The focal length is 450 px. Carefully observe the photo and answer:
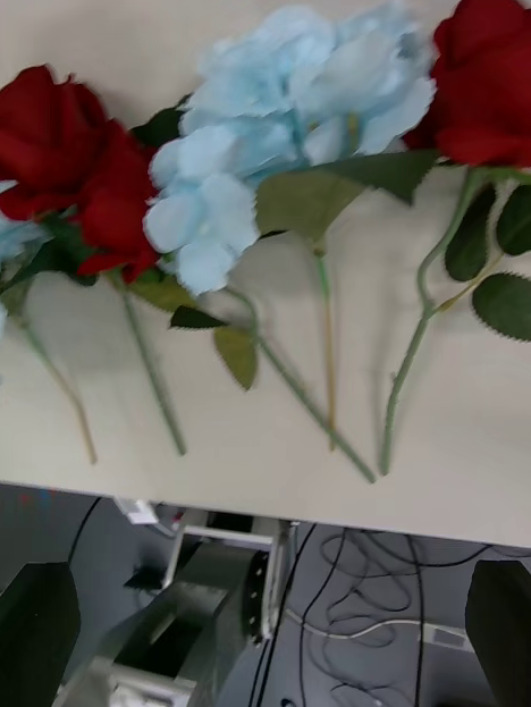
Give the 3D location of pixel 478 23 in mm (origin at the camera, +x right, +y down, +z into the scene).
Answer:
(85, -131, 176)

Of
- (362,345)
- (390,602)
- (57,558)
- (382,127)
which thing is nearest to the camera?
(382,127)

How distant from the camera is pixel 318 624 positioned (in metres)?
1.656

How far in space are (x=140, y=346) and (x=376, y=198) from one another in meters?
0.216

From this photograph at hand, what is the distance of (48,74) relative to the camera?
23.0 cm

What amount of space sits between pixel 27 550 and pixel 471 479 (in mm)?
2431

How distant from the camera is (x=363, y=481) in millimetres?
383

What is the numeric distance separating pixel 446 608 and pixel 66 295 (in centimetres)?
159.7

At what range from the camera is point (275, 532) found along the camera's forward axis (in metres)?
0.723

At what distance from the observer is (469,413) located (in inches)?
12.69

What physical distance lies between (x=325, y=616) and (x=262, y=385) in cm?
158.7

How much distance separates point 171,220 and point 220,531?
0.641 m

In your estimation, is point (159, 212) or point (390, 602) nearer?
point (159, 212)

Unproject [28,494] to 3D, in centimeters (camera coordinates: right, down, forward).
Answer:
(-103.5, 61.6, 192.6)

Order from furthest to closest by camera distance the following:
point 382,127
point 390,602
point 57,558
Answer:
point 57,558 > point 390,602 > point 382,127

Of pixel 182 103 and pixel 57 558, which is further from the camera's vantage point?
pixel 57 558

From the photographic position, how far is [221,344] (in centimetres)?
34.5

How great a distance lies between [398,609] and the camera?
4.934 feet

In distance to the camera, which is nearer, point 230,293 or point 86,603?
point 230,293

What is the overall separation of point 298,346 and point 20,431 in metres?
0.335

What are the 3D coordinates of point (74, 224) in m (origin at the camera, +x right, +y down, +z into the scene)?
(-0.109, -0.074, 0.253)

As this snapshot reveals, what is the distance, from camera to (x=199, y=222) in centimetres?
22.4

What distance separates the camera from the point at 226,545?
0.750m
